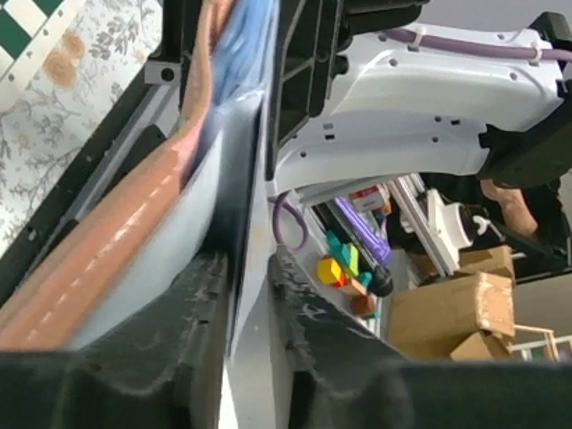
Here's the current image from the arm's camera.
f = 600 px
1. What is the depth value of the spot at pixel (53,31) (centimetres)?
55.2 centimetres.
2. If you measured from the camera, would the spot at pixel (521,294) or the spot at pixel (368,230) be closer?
The spot at pixel (368,230).
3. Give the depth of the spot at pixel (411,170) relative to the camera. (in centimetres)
51.1 centimetres.
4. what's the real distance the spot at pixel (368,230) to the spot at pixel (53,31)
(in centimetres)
64.5 centimetres.
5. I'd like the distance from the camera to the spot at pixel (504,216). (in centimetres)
154.7 centimetres.
